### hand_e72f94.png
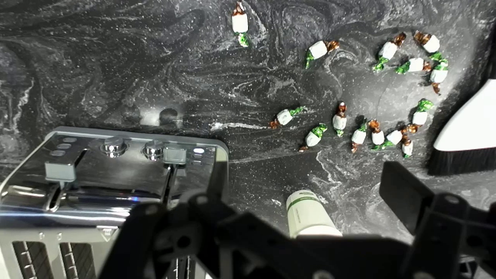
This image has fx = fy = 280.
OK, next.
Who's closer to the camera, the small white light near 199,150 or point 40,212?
point 40,212

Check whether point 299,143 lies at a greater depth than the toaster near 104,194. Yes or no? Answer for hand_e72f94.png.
Yes.

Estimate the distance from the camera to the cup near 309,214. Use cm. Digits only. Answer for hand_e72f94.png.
47.5

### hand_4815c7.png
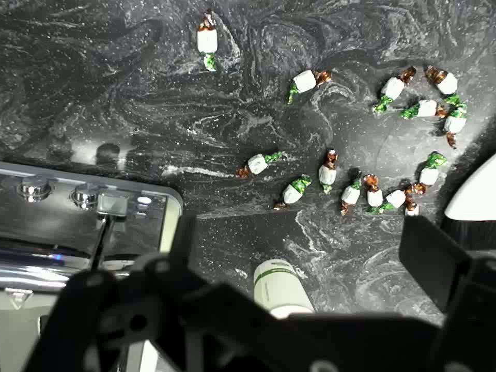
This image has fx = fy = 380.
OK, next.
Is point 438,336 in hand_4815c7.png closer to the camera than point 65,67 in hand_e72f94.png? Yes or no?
Yes.

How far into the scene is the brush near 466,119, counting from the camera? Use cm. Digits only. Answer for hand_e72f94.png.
48.3

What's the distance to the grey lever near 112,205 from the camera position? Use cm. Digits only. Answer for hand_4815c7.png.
40.0

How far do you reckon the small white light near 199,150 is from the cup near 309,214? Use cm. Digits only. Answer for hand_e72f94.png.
21.2

